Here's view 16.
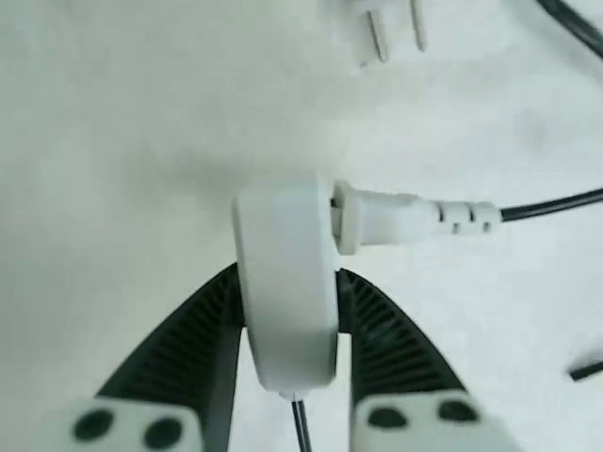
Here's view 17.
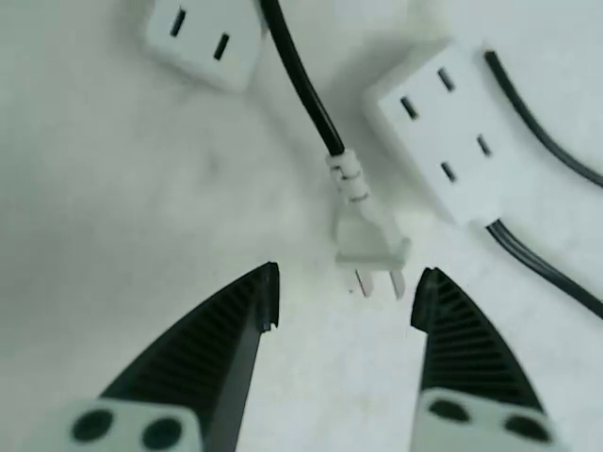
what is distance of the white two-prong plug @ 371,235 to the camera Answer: 131 millimeters
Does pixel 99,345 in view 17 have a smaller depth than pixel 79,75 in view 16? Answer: No
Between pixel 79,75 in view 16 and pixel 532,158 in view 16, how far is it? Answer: 147 millimeters
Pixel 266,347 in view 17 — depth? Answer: 161 millimeters
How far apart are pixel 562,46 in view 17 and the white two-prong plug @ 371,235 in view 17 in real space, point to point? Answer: 88 millimeters
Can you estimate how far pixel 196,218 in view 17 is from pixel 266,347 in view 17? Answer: 56 millimeters
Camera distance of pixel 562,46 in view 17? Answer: 138 millimeters
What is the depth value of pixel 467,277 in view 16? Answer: 156 millimeters
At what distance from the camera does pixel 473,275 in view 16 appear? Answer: 156 millimeters
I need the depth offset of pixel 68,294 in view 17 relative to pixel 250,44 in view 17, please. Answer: 37 millimeters
